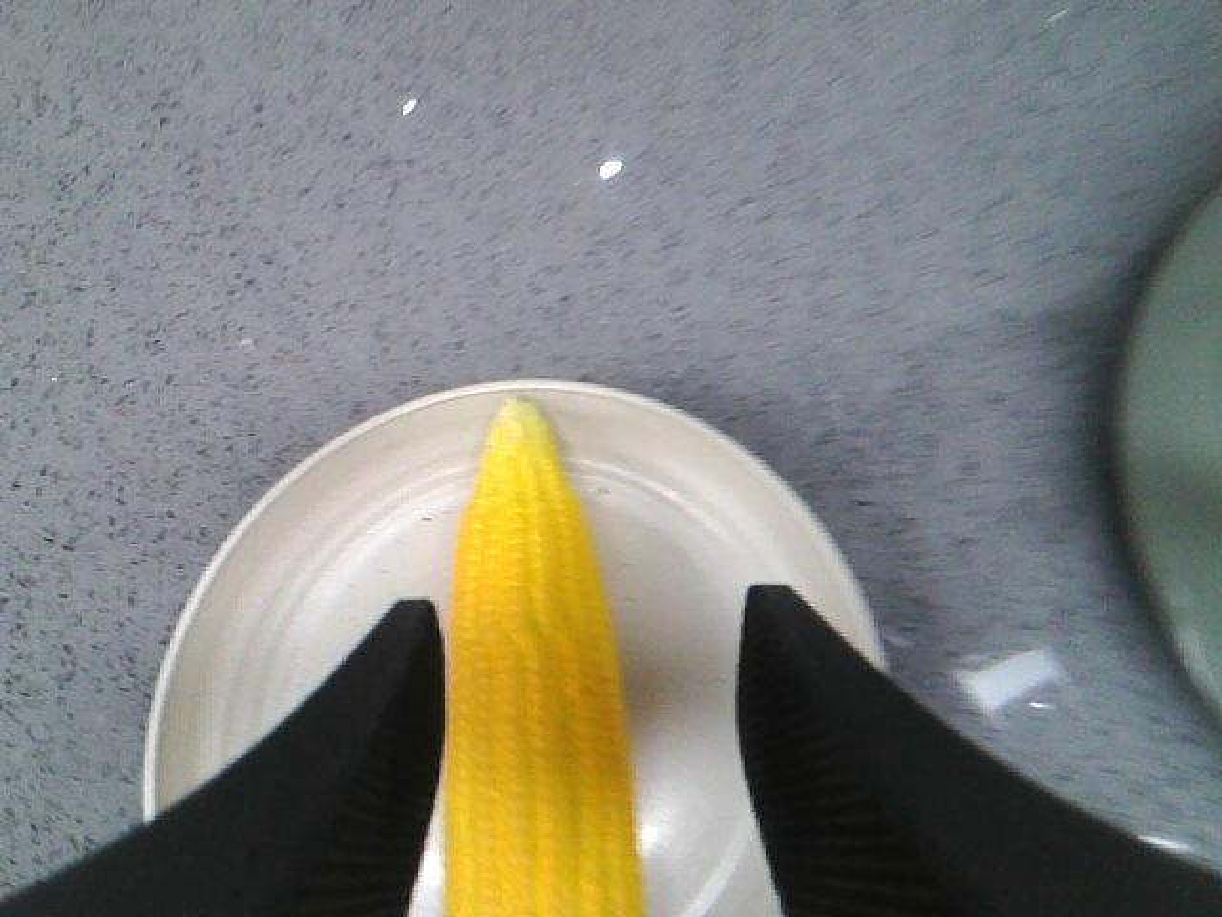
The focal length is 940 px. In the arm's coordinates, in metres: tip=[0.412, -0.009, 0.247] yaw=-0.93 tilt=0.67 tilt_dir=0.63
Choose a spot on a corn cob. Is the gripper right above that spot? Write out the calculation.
Corn cob: at (541, 826)
Going straight down, the gripper lands at: (572, 678)
Offset right in the image: about -0.006 m
Offset up in the image: about -0.033 m
Image right, in the arm's axes = (cos(yaw), sin(yaw)) = (cos(-0.93), sin(-0.93)) = (0.598, -0.802)
Image up, in the arm's axes = (-sin(yaw), cos(yaw)) = (0.802, 0.598)
Move = offset right * image right + offset up * image up = -0.006 * (0.598, -0.802) + (-0.033) * (0.802, 0.598) = (-0.030, -0.015) m
Target = tip + move = (0.412, -0.009) + (-0.030, -0.015) = (0.382, -0.024) m
Distance to move = sqrt((-0.030)^2 + (-0.015)^2) = 0.034 m
Lined up (within 0.02 m)? 0.034 >= 0.02, so no
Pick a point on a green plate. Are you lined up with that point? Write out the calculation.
Green plate: at (1173, 371)
Going straight down, the gripper lands at: (572, 678)
Offset right in the image: about 0.176 m
Offset up in the image: about 0.090 m
Image right, in the arm's axes = (cos(yaw), sin(yaw)) = (cos(-0.93), sin(-0.93)) = (0.598, -0.802)
Image up, in the arm's axes = (-sin(yaw), cos(yaw)) = (0.802, 0.598)
Move = offset right * image right + offset up * image up = 0.176 * (0.598, -0.802) + 0.090 * (0.802, 0.598) = (0.177, -0.087) m
Target = tip + move = (0.412, -0.009) + (0.177, -0.087) = (0.589, -0.096) m
Distance to move = sqrt(0.177^2 + (-0.087)^2) = 0.197 m
Lined up (within 0.02 m)? 0.197 >= 0.02, so no
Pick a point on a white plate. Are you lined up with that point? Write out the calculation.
White plate: at (694, 520)
Going straight down, the gripper lands at: (572, 678)
Offset right in the image: about 0.037 m
Offset up in the image: about 0.047 m
Image right, in the arm's axes = (cos(yaw), sin(yaw)) = (cos(-0.93), sin(-0.93)) = (0.598, -0.802)
Image up, in the arm's axes = (-sin(yaw), cos(yaw)) = (0.802, 0.598)
Move = offset right * image right + offset up * image up = 0.037 * (0.598, -0.802) + 0.047 * (0.802, 0.598) = (0.060, -0.002) m
Target = tip + move = (0.412, -0.009) + (0.060, -0.002) = (0.472, -0.011) m
Distance to move = sqrt(0.060^2 + (-0.002)^2) = 0.060 m
Lined up (within 0.02 m)? 0.060 >= 0.02, so no
